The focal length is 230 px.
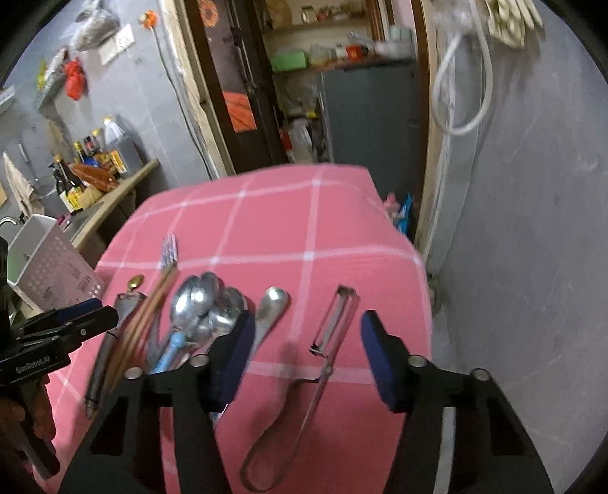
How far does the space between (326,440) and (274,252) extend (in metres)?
0.158

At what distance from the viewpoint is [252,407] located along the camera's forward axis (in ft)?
0.394

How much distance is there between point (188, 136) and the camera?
60.1cm

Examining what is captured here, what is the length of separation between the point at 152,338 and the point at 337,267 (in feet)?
0.617

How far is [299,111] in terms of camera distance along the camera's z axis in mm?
1638

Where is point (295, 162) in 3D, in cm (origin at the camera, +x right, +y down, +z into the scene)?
(-6.9, -63.8, 151.9)

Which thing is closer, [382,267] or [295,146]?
[382,267]

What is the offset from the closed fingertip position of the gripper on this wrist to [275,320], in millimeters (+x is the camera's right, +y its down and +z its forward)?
(-23, 10, 35)

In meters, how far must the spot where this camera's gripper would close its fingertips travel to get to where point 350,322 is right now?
0.037

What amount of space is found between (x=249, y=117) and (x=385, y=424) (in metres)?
1.533

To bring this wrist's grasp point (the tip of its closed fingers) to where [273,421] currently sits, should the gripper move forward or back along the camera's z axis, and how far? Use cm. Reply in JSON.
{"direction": "back", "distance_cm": 1.8}

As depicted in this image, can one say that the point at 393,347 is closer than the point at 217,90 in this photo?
Yes

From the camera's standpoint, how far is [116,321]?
0.180 m

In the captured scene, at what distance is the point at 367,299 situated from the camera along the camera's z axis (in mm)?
159

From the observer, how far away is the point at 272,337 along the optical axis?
0.509ft

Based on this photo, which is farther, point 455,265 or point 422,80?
point 455,265

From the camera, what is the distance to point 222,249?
0.232 meters

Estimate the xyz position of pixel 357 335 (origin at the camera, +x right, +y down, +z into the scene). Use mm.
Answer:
(33, 51, 142)

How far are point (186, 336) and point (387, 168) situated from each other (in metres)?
1.078

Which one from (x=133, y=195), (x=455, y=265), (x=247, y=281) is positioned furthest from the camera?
(x=455, y=265)

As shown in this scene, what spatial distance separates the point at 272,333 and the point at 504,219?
0.635 m

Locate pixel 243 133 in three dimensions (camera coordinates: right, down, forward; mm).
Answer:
(-397, -776, 1310)

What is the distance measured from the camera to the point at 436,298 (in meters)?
0.902

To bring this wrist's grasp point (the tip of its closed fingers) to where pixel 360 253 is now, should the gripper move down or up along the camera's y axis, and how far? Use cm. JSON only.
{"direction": "up", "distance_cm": 3.8}

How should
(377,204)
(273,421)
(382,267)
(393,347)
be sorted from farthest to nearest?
(377,204)
(382,267)
(273,421)
(393,347)

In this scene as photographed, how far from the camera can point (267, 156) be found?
1.429m

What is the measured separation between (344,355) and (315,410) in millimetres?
39
